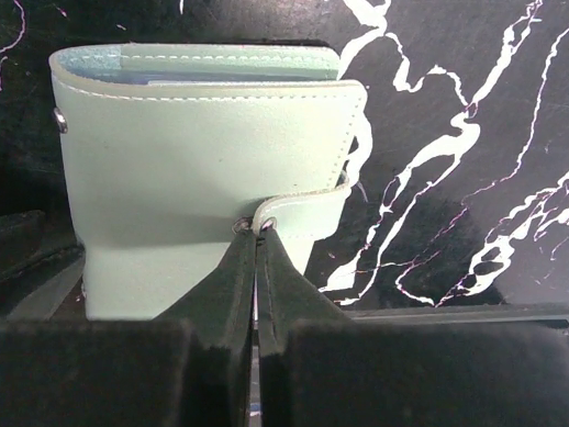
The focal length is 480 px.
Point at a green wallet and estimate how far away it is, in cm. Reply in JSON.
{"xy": [201, 160], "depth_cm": 12.8}
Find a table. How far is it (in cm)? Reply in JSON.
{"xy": [509, 72], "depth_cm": 15.2}
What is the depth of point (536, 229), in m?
0.217
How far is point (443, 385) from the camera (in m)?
0.031
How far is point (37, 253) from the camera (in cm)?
15.8
